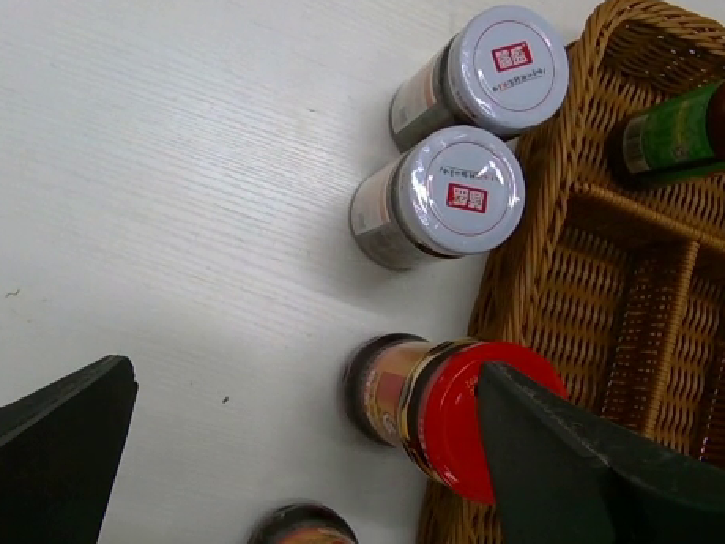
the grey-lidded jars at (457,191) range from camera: 29.5 centimetres.
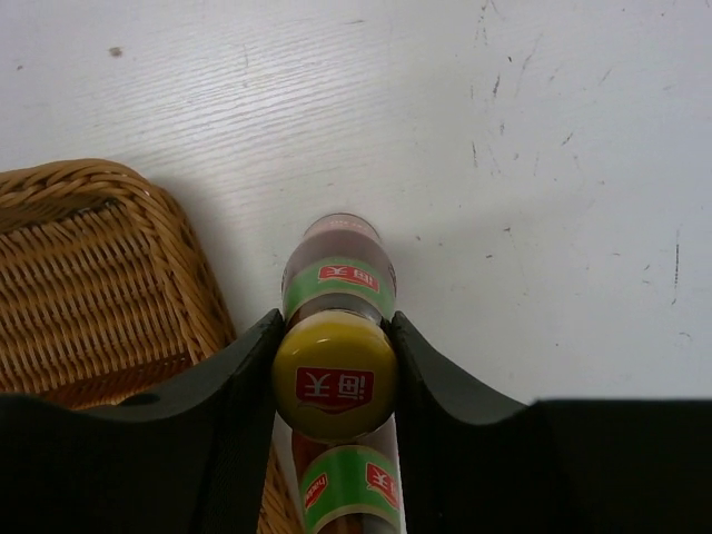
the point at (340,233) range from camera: 17.1 centimetres.
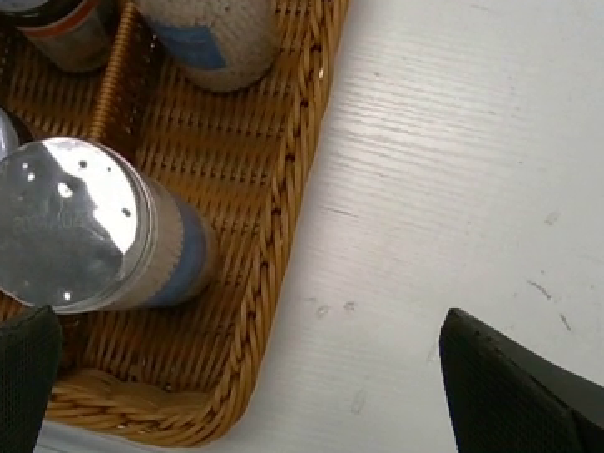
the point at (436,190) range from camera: 36.4 centimetres.
